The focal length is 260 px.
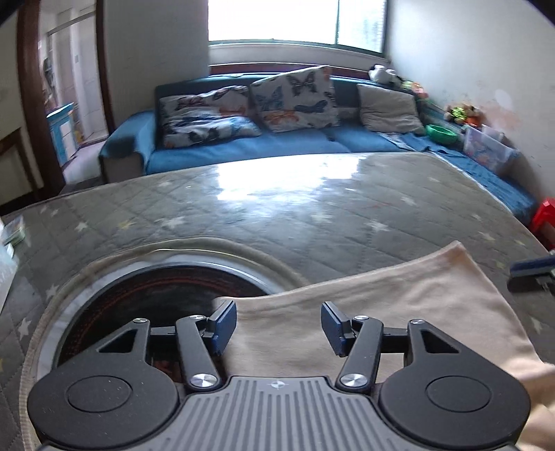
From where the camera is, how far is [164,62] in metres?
1.35

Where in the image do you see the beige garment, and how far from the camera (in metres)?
(398,305), 0.212 metres

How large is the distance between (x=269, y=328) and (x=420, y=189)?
356 mm

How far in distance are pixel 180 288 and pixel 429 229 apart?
12.33 inches

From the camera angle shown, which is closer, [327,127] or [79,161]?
[327,127]

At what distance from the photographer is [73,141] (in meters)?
2.32

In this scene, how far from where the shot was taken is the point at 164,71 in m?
1.40

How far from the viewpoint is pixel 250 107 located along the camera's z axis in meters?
1.61

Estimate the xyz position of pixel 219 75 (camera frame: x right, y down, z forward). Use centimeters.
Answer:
(-44.0, -123.1, 155.7)

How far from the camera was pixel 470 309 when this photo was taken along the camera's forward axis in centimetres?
20.0

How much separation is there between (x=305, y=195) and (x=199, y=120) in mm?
1369

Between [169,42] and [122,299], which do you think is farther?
[169,42]

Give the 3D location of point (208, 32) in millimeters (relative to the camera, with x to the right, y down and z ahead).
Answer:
(-510, -1513, 1323)

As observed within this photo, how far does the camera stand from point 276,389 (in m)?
0.06

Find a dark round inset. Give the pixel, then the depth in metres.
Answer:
(166, 288), 0.227 metres

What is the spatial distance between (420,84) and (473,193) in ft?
8.12

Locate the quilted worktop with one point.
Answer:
(312,215)

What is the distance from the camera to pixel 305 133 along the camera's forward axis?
62.41 inches

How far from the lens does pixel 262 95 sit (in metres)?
1.57

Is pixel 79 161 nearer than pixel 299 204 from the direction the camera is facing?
No
